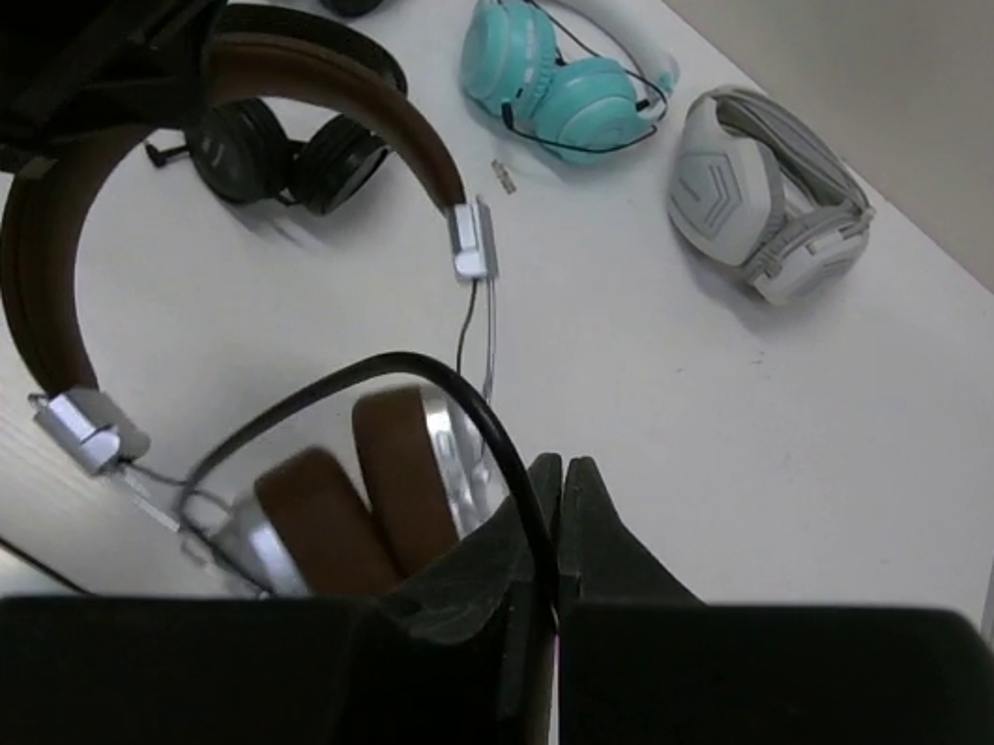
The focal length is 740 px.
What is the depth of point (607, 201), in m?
0.613
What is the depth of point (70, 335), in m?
0.234
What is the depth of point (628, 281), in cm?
59.3
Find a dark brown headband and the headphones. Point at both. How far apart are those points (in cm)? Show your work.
Dark brown headband: pixel (45, 210), depth ≈ 22.0 cm
Headphones: pixel (579, 107), depth ≈ 54.8 cm
Offset across the image ≈ 21.7 cm
Depth offset = 54.8 - 22.0 = 32.8 cm
Total distance = √(offset across the image² + depth offset²) = √(21.7² + 32.8²) = 39.3 cm
